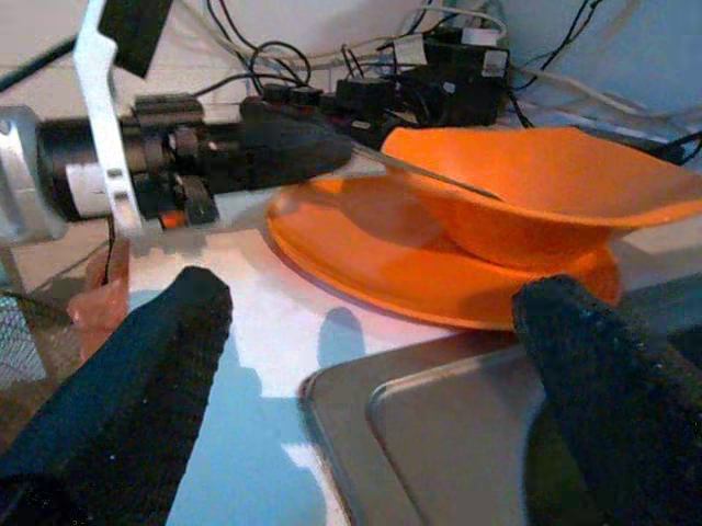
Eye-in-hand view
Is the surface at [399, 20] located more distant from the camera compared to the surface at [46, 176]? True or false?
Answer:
True.
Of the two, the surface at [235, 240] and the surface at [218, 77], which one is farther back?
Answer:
The surface at [218, 77].
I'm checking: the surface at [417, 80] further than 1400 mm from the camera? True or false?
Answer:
False.
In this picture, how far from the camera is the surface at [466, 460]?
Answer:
161 mm.
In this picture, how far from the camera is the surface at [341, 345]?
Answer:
217 mm.
